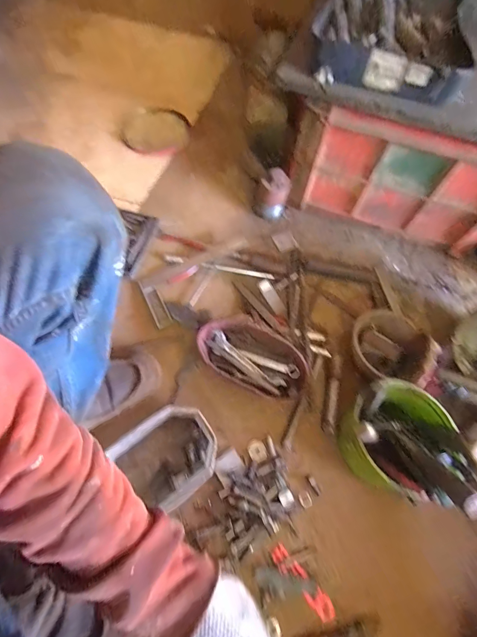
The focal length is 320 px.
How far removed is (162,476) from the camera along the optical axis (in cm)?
55.4

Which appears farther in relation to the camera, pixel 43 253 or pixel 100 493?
pixel 100 493

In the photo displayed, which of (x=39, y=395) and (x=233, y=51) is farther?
(x=233, y=51)

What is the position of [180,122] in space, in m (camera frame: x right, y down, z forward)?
(-0.162, -0.555, 0.869)

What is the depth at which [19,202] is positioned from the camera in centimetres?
22.0

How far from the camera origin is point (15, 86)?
89.4 cm

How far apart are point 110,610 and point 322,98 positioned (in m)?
0.721

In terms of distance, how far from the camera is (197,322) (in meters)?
0.664

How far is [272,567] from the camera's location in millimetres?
508

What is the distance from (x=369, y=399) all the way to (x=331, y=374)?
129mm

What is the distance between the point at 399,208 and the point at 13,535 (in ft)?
2.642

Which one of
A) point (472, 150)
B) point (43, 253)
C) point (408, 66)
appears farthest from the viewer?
point (472, 150)

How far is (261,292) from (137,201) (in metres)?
0.371

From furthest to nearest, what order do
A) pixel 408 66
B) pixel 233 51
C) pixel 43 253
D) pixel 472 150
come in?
1. pixel 233 51
2. pixel 472 150
3. pixel 408 66
4. pixel 43 253

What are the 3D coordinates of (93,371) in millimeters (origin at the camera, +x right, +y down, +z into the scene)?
(-189, 67, 431)

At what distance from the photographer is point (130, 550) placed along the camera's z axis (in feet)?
1.010

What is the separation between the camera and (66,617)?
1.416 feet

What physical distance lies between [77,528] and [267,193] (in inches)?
26.24

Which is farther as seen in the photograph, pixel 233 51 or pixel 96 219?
pixel 233 51

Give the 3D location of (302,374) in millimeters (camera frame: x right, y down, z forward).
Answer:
(121, 100, 590)

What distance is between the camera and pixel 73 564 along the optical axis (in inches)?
11.89

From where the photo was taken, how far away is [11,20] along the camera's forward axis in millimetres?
948

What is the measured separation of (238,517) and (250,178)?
71.3 cm
